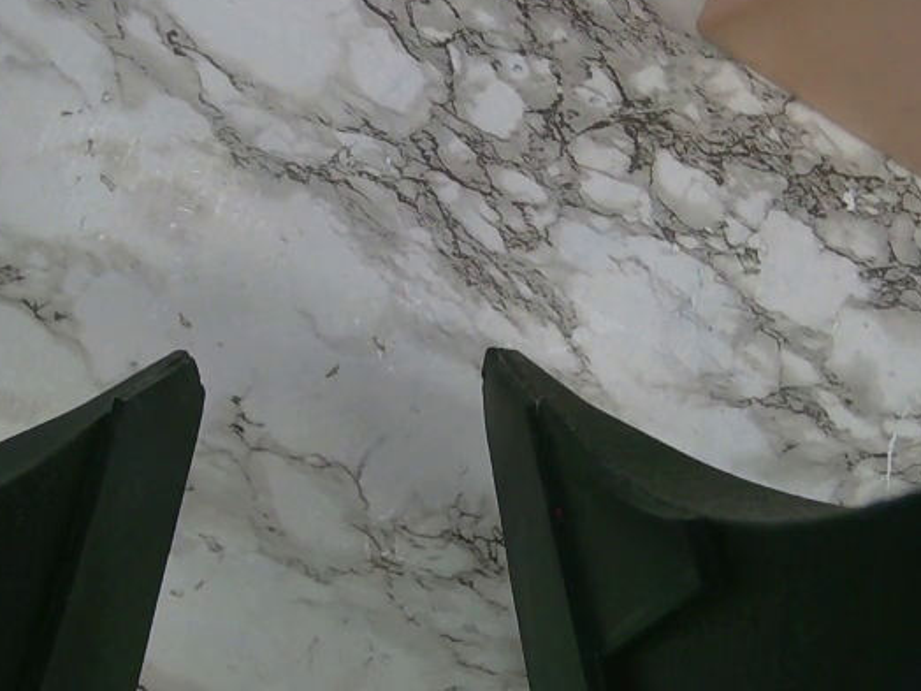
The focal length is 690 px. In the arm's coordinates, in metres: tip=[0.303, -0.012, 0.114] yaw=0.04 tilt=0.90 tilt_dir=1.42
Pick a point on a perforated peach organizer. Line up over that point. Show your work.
Perforated peach organizer: at (818, 0)
Where the gripper would land: (287, 329)
Error right in the image ≈ 0.176 m
Error up in the image ≈ 0.113 m
Image right, in the arm's axes = (cos(yaw), sin(yaw)) = (cos(0.04), sin(0.04)) = (0.999, 0.040)
Image up, in the arm's axes = (-sin(yaw), cos(yaw)) = (-0.040, 0.999)
Move = error right × image right + error up × image up = 0.176 × (0.999, 0.040) + 0.113 × (-0.040, 0.999) = (0.171, 0.120) m
New position = tip + move = (0.303, -0.012) + (0.171, 0.120) = (0.474, 0.108) m
Length of the move = √(0.171² + 0.120²) = 0.209 m
Lined up before moving (within 0.02 m)? 0.209 ≥ 0.02, so no
